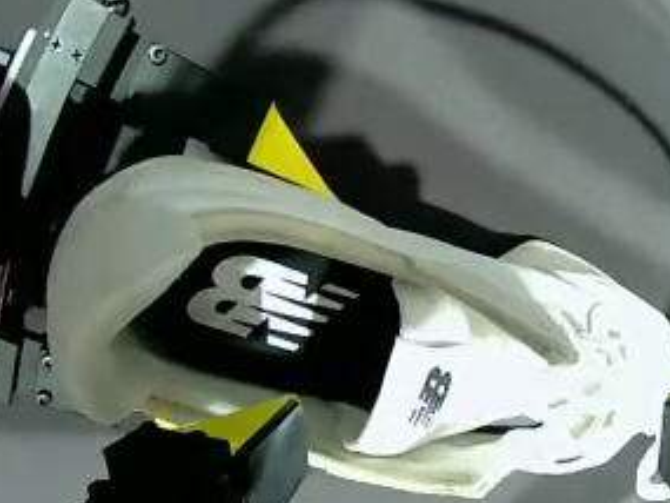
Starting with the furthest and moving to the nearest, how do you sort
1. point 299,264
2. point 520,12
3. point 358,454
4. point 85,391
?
point 520,12 → point 299,264 → point 358,454 → point 85,391

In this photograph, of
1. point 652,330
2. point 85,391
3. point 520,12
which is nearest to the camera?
point 85,391

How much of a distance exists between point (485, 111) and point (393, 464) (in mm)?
166

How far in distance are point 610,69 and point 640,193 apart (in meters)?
0.079

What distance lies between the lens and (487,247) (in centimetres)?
23.7

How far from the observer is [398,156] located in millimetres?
219

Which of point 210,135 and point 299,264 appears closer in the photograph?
point 210,135

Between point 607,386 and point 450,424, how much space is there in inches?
2.95

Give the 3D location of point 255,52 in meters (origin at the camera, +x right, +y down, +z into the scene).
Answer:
(-0.037, -0.081, 0.197)

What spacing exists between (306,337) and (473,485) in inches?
3.35

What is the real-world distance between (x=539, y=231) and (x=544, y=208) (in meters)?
0.013

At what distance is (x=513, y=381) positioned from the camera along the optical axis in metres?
0.144

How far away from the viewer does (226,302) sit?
169 mm

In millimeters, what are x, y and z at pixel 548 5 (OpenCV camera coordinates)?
(104, -129, 218)

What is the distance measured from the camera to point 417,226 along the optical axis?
22.7cm

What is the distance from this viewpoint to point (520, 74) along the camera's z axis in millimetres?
223

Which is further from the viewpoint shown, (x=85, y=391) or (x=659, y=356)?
(x=659, y=356)

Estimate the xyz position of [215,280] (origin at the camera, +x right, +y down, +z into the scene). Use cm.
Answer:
(-4.1, 1.0, 16.6)

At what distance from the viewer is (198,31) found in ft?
0.622

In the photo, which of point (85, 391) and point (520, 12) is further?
point (520, 12)

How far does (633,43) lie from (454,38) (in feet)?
0.394

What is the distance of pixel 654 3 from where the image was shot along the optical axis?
23.1cm

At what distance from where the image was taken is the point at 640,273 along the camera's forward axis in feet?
0.872
